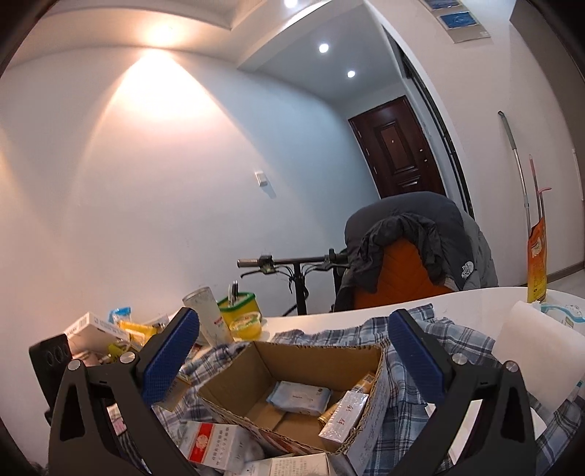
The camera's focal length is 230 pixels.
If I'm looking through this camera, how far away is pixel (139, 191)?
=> about 83.7 cm
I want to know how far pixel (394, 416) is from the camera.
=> about 19.6 cm
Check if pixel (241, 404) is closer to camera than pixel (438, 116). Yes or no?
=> yes
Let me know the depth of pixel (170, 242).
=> about 92.3 cm
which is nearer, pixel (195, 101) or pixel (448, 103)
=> pixel (448, 103)
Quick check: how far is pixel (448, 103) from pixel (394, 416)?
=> about 146.2 cm
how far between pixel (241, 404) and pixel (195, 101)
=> about 156.5 cm
